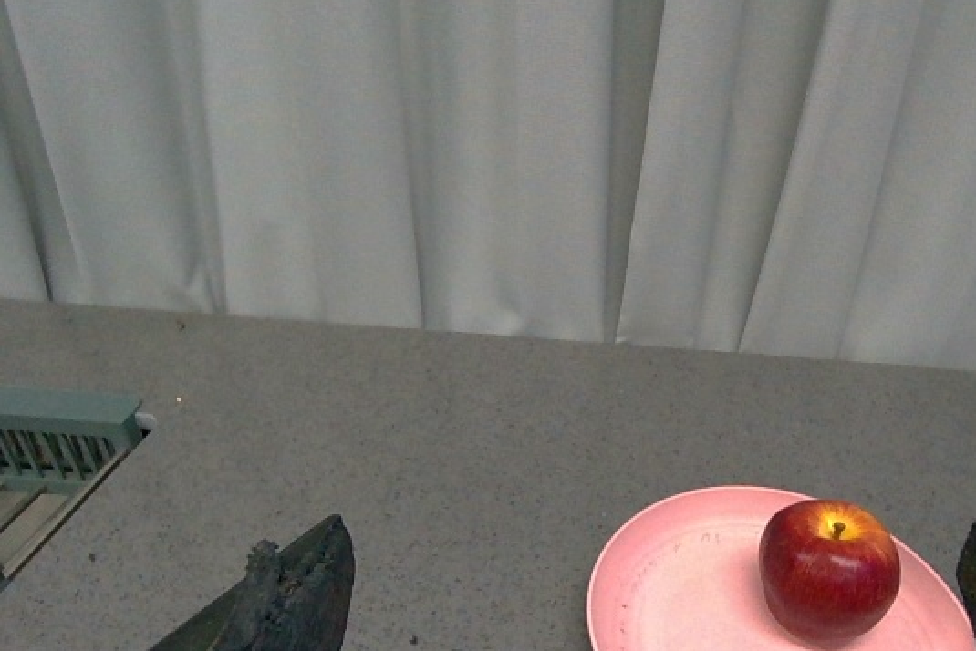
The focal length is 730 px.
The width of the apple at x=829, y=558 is 7 centimetres.
